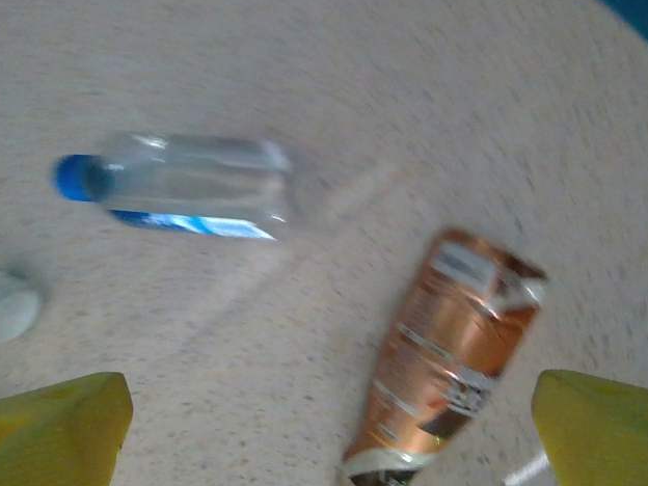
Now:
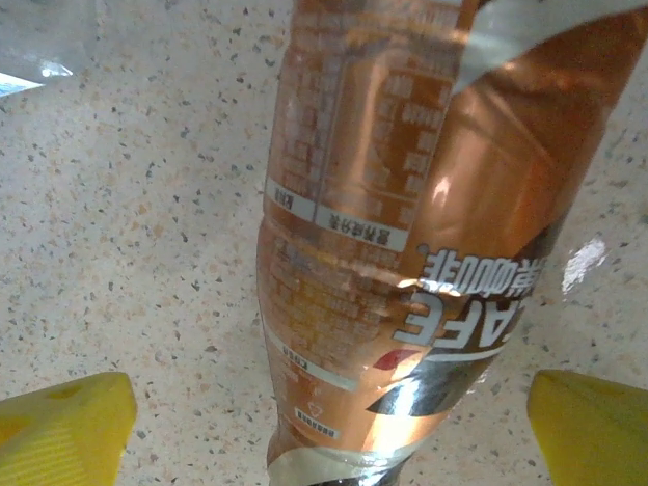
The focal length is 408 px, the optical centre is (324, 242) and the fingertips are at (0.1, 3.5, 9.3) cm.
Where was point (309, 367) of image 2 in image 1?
[397, 400]
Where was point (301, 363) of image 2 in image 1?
[393, 399]
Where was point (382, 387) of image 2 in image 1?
[427, 415]
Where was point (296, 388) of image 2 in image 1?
[384, 412]
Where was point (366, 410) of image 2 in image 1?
[416, 426]
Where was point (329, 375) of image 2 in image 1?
[405, 405]
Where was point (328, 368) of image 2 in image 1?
[406, 402]
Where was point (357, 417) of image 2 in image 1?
[410, 429]
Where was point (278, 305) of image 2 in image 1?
[390, 371]
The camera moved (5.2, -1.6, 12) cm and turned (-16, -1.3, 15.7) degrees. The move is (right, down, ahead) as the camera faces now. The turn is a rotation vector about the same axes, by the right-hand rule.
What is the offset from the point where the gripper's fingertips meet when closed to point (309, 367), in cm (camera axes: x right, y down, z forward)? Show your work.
In image 1: (397, 400)
Lens distortion: small
Without the rotation = (397, 400) rotated by (16, 1.3, -15.7) degrees = (425, 256)
Parallax in x = 425 − 309 = 116 px
Pixels from centre = 425 − 324 = 101 px
Depth = (focal length × move right − pixels from centre × move ahead) ÷ parallax = (408 × 5.2 − 101 × 12) ÷ 116 = (2121.6 − 1212) ÷ 116 = 909.6 ÷ 116 = 7.8 cm
Right of the camera = (x − centre x) × depth ÷ focal length = (309 − 324) × 7.8 ÷ 408 = -0.3 cm
Down from the camera = (y − centre y) × depth ÷ focal length = (367 − 242) × 7.8 ÷ 408 = 2.4 cm
From the fingertips = (right, down, depth) − fingertips = (-0.3, 2.4, 7.8) − (0.1, 3.5, 9.3) = (-0.4, -1.1, -1.5) cm
Between the fingers? maybe
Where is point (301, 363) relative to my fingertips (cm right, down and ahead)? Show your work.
In image 1: (393, 399)
Lens distortion: small
Without the rotation = (393, 399) rotated by (16, 1.3, -15.7) degrees = (421, 256)
Parallax in x = 421 − 301 = 120 px
Pixels from centre = 421 − 324 = 97 px
Depth = (focal length × move right − pixels from centre × move ahead) ÷ parallax = (408 × 5.2 − 97 × 12) ÷ 120 = (2121.6 − 1164) ÷ 120 = 957.6 ÷ 120 = 8.0 cm
Right of the camera = (x − centre x) × depth ÷ focal length = (301 − 324) × 8.0 ÷ 408 = -0.5 cm
Down from the camera = (y − centre y) × depth ÷ focal length = (363 − 242) × 8.0 ÷ 408 = 2.4 cm
From the fingertips = (right, down, depth) − fingertips = (-0.5, 2.4, 8.0) − (0.1, 3.5, 9.3) = (-0.6, -1.1, -1.3) cm
Between the fingers? maybe
